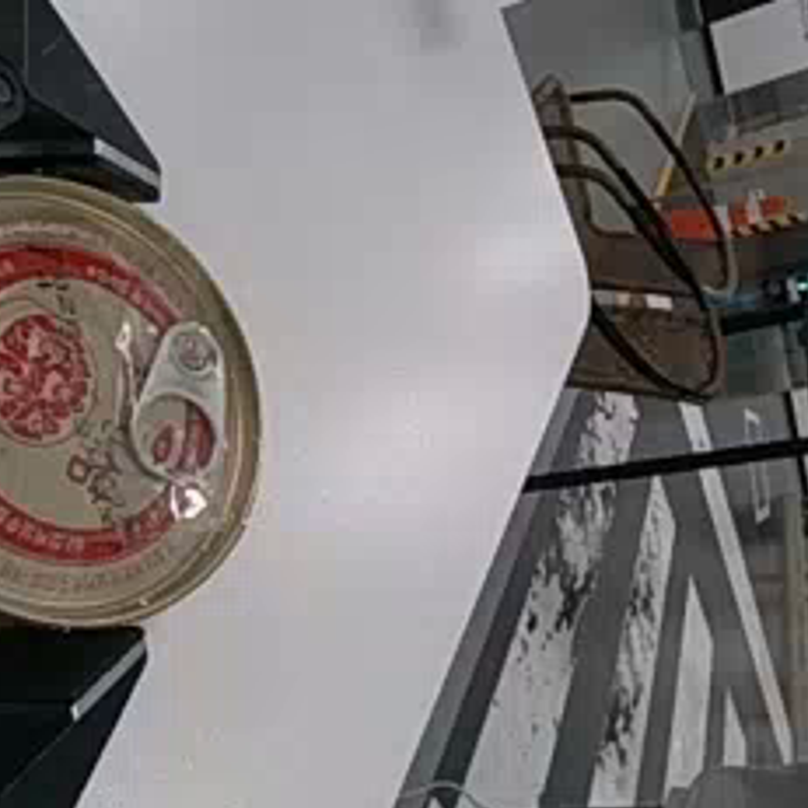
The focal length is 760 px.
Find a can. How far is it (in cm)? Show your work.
Location: (64, 428)
Opposite edges: (64, 183), (64, 624)
Apparent span = 624 − 183 = 441 px
True span ≈ 7.5 cm
Depth = focal length × true span / apparent span = 760 × 7.5 / 441 = 12.9 cm
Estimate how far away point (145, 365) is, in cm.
14.3
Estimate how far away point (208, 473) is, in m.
0.152
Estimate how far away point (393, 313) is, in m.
0.278
